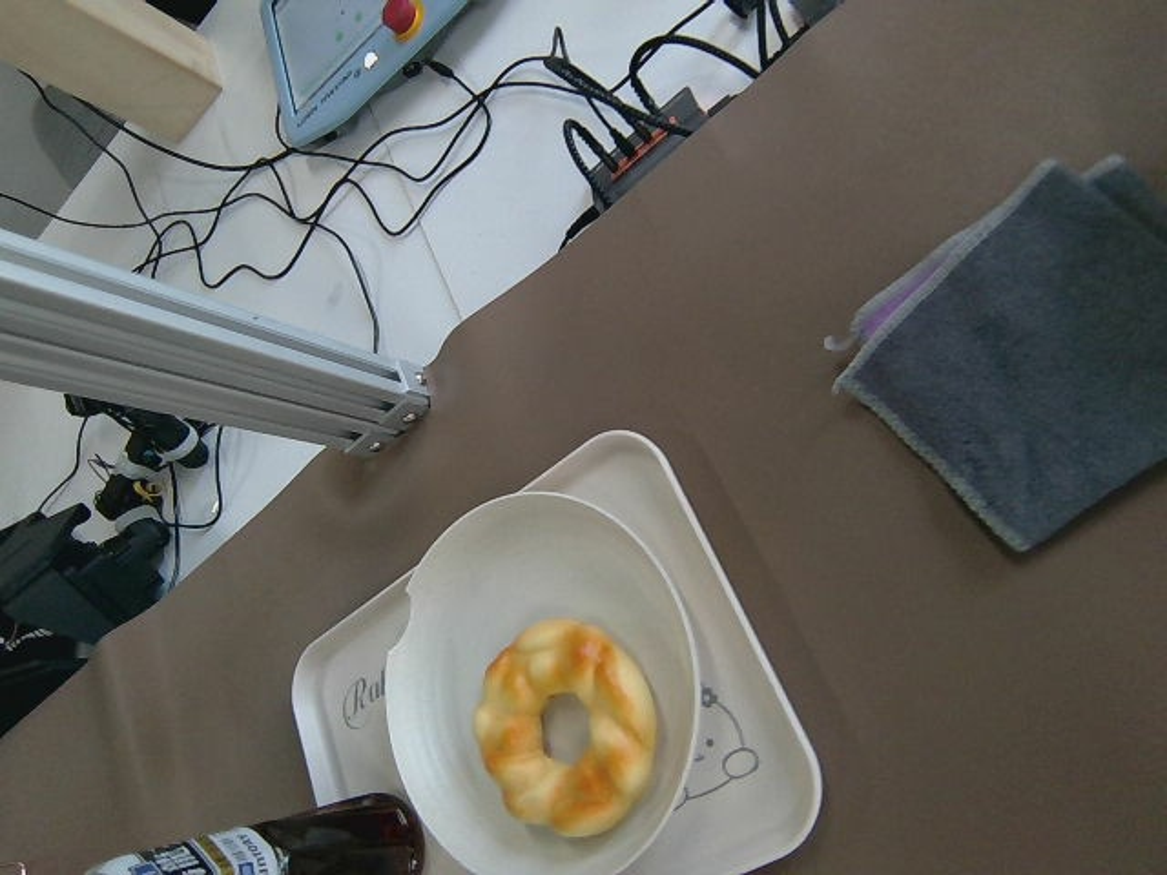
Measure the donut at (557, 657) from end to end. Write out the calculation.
Actual size ~ 9.9 cm
Edge pixels: (565, 620), (565, 835)
Size in pixels = 835 - 620 = 215 px
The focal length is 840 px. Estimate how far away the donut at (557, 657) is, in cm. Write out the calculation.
Depth = focal length * actual size / size in pixels = 840 * 9.9 / 215 = 38.7 cm
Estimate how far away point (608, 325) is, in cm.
45.7
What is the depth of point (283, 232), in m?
0.799
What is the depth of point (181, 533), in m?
0.781
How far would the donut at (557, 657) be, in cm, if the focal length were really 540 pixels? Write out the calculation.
Depth = focal length * actual size / size in pixels = 540 * 9.9 / 215 = 24.9 cm
